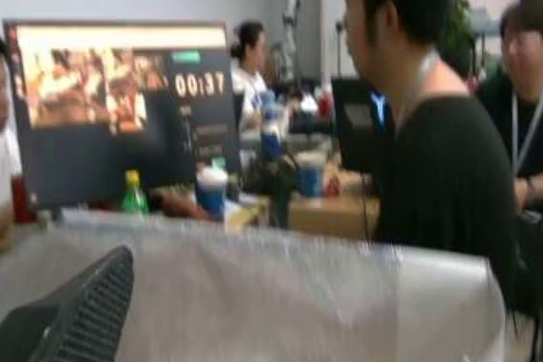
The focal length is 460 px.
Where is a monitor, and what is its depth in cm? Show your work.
Location: (112, 97)
Opposite edges: (15, 116), (231, 91)
Apparent size = sqrt((231 - 15)^2 + (116 - 91)^2) = 217 px
Real size: about 58.2 cm
Depth = focal length * real size / apparent size = 460 * 58.2 / 217 = 123.4 cm
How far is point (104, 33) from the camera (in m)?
1.196
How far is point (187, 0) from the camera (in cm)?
403.3
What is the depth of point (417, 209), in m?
0.782
